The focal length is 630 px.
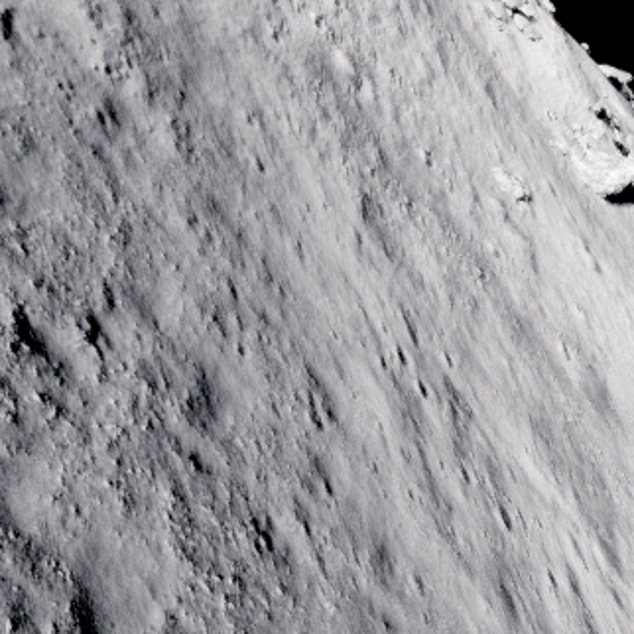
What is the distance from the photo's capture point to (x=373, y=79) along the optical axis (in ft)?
80.3

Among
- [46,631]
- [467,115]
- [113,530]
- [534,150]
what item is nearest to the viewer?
[46,631]

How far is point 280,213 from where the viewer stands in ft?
49.6

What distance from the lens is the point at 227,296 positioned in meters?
11.6

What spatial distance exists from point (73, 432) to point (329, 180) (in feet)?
41.1

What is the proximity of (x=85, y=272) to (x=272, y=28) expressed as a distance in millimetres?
13947

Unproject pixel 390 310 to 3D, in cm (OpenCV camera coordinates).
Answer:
(186, -4, 1667)

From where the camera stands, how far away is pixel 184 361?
9.65 m

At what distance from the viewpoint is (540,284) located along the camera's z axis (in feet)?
82.4

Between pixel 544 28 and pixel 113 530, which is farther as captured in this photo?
pixel 544 28

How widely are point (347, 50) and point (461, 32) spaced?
12.9 meters

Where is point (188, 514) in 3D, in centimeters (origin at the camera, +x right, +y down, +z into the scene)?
(-170, 262, 787)

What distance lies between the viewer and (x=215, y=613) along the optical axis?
23.8 ft

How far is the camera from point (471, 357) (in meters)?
18.6

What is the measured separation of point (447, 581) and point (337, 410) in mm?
3914

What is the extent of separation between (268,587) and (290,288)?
691 cm

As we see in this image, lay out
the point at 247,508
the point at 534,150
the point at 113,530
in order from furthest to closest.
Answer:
the point at 534,150 → the point at 247,508 → the point at 113,530

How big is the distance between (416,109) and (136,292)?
19.0 m

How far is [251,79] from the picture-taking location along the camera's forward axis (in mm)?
17884

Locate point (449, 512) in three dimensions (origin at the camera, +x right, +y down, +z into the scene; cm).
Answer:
(281, 423, 1309)

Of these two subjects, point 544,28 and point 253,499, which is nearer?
point 253,499

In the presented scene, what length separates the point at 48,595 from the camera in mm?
5885

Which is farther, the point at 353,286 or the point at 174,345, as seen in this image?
the point at 353,286
